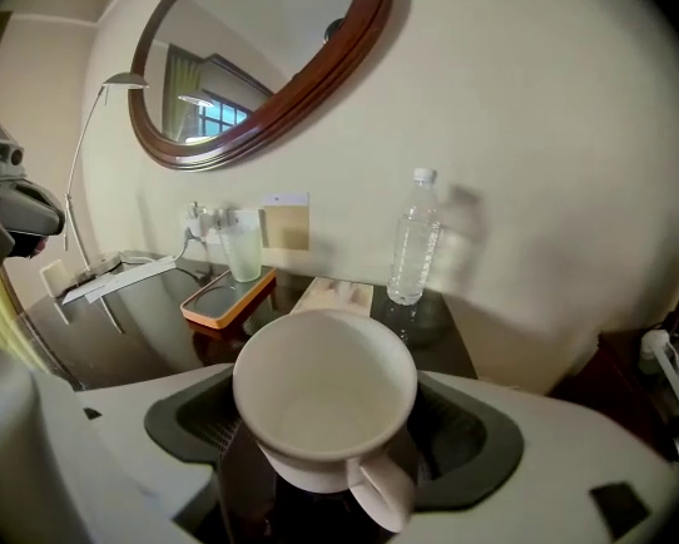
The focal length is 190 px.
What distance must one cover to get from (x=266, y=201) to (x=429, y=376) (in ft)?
1.306

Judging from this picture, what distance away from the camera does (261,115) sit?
0.896ft

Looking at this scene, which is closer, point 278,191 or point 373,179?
point 373,179

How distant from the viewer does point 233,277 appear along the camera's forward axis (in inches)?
13.54

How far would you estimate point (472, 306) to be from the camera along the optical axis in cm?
37.4

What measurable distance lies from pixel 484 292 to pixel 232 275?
20.91 inches

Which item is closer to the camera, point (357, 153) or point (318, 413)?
point (318, 413)

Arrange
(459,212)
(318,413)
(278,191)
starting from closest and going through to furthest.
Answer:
(318,413) → (459,212) → (278,191)

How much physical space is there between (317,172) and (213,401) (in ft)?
1.173

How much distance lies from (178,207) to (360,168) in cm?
49.5

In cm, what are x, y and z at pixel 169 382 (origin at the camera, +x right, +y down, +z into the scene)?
(-7.4, 4.9, 5.8)

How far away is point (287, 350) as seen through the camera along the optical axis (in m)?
0.104

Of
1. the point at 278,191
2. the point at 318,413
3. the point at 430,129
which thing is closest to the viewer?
the point at 318,413

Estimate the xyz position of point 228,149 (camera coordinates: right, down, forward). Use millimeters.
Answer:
(-220, -249, 308)

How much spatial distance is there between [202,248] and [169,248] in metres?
0.170

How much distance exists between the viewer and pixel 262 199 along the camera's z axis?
36.6 cm

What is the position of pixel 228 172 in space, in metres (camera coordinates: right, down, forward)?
(-0.243, -0.223, 0.353)

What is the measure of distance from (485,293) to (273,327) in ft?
1.431

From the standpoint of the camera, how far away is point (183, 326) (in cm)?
23.6

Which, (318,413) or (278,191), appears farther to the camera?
(278,191)

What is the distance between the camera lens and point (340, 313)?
4.42 inches

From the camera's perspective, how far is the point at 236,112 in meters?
0.285

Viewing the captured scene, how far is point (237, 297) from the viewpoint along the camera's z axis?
288 mm
